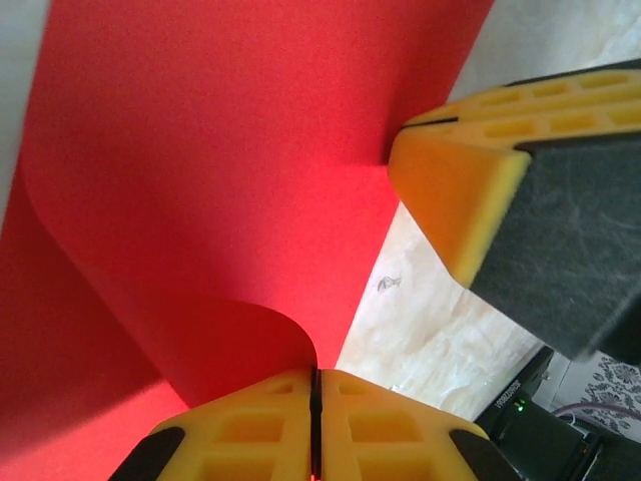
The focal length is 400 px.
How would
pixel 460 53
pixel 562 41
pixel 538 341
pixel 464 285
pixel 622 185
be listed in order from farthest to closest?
pixel 538 341 > pixel 562 41 > pixel 460 53 > pixel 464 285 > pixel 622 185

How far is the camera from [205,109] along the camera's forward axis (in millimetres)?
74

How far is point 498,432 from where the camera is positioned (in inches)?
14.27

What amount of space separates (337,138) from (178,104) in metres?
0.042

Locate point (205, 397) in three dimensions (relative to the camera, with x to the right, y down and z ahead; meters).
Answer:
(-0.028, 0.040, 0.103)

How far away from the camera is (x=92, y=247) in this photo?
0.231ft

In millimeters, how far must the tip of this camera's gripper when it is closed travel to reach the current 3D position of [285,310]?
26

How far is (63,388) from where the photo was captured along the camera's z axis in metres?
0.077

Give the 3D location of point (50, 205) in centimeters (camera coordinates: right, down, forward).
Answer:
(-4.3, -0.6, 6.3)

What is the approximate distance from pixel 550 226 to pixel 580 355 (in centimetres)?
3.6

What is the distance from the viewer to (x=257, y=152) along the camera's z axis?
0.282ft

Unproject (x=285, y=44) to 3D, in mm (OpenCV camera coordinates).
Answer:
(-6, -41, 80)

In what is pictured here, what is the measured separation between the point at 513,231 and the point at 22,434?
0.107 metres

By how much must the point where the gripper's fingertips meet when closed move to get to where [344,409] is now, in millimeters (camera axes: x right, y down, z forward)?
(5, -5, -23)

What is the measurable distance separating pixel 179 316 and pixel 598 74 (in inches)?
4.87

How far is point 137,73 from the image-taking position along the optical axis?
64 mm

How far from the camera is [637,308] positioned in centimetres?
8.5

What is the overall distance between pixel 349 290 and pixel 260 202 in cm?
5.1

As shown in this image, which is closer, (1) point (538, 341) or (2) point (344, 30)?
(2) point (344, 30)

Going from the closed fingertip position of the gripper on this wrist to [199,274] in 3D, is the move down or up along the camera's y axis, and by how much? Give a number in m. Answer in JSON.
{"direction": "up", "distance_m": 0.027}

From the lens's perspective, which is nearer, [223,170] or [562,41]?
[223,170]

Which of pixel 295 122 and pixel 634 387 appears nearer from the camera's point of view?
pixel 295 122

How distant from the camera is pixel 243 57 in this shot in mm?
75

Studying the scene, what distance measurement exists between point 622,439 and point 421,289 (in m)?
0.296

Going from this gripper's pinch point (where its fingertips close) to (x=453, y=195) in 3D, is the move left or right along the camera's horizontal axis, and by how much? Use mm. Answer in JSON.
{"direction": "right", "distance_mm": 31}

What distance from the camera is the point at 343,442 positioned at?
2.38 inches

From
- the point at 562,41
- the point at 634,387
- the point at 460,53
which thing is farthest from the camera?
the point at 634,387
